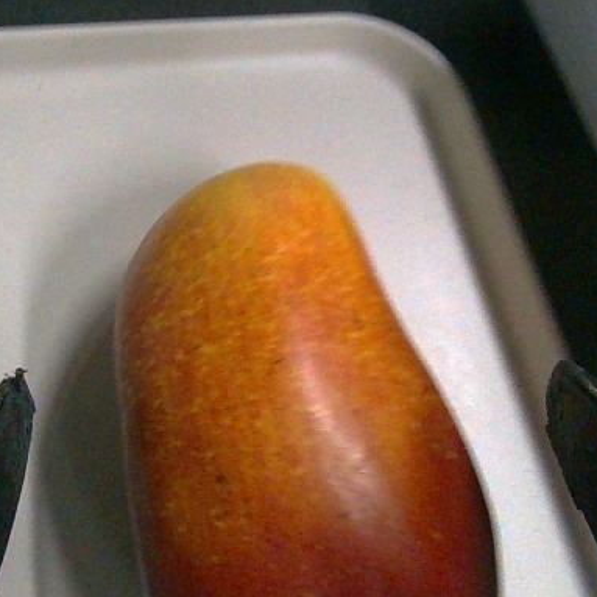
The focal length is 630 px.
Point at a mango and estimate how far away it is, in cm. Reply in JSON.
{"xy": [306, 488], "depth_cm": 8.5}
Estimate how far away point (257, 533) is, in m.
0.084
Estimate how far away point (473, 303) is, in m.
0.162
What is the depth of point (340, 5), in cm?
20.1
